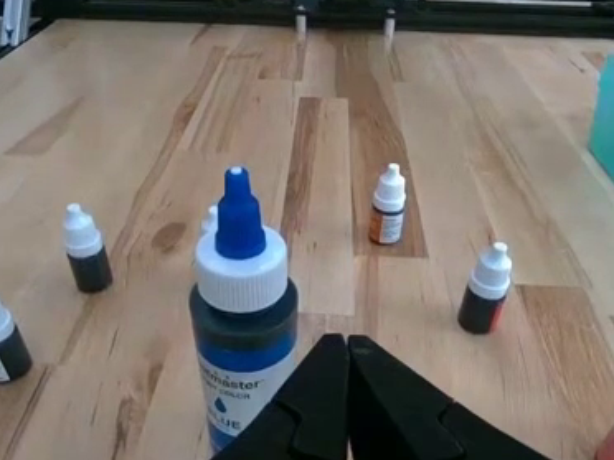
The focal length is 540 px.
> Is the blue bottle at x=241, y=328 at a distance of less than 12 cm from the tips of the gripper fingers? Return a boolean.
true
